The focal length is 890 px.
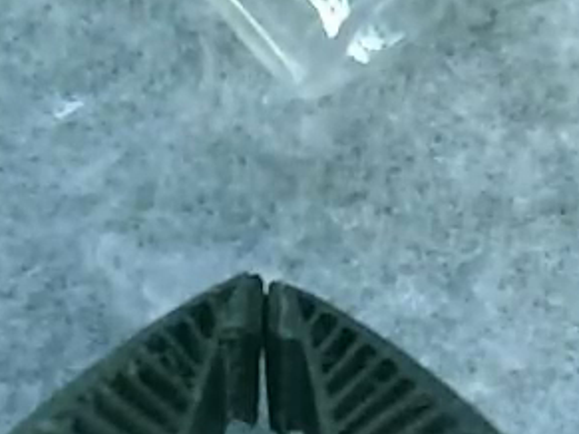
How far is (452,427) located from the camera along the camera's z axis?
3.84 inches

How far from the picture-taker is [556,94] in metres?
0.134

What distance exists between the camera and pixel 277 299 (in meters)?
0.123

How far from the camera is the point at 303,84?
13.9cm

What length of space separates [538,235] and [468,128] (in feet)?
0.063

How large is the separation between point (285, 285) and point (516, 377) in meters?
0.036

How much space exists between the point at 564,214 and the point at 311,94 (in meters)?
0.042

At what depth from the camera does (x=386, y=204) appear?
0.446 feet

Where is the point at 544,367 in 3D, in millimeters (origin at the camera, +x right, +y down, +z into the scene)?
(37, 22, 132)

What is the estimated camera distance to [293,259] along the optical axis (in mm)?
137

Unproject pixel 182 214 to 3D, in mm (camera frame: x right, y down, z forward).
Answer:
(-17, -1, 140)

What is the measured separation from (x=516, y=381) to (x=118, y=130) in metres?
0.071

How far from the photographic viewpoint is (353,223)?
13.6 centimetres

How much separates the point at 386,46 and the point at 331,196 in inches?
0.98

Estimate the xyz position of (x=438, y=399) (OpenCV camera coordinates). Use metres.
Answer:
(0.017, 0.020, 0.101)

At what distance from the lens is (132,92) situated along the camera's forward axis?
142mm

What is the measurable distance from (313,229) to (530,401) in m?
0.040

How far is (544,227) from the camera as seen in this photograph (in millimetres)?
133
